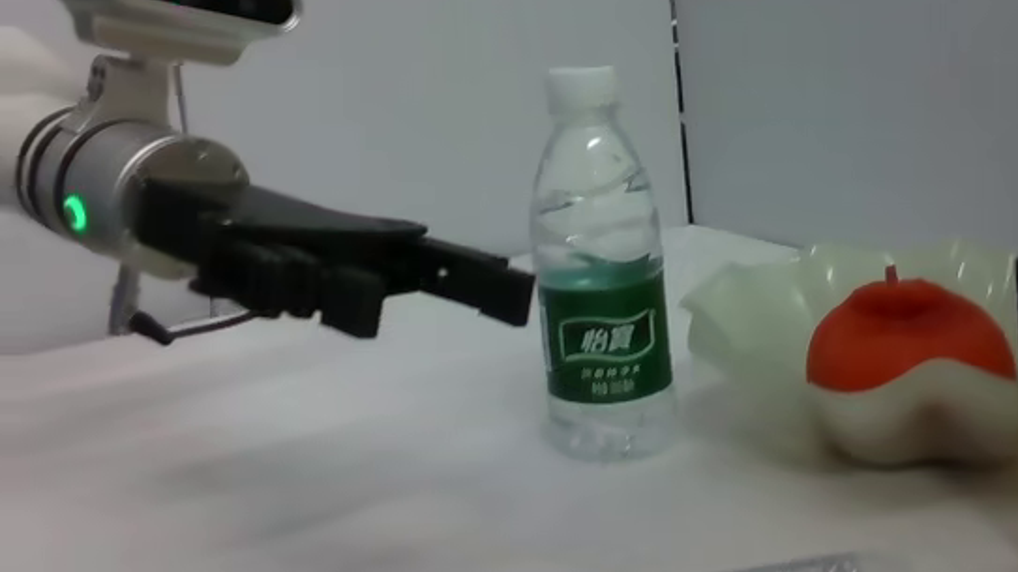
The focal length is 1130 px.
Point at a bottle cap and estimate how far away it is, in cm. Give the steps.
Location: (572, 89)
Opposite edges: (548, 91), (615, 88)
Span in the image = √((615 - 548)² + (91 - 88)²) = 67 px
True span ≈ 3.0 cm
Distance from the camera = focal length × true span / span in the image = 1130 × 3.0 / 67 = 50.6 cm
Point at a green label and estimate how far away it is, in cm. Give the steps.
Location: (606, 334)
Opposite edges: (547, 345), (666, 334)
Span in the image = √((666 - 547)² + (345 - 334)²) = 120 px
True span ≈ 5.5 cm
Distance from the camera = focal length × true span / span in the image = 1130 × 5.5 / 120 = 51.8 cm
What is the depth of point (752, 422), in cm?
55.1
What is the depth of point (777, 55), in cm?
88.2
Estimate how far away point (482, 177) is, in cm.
94.5
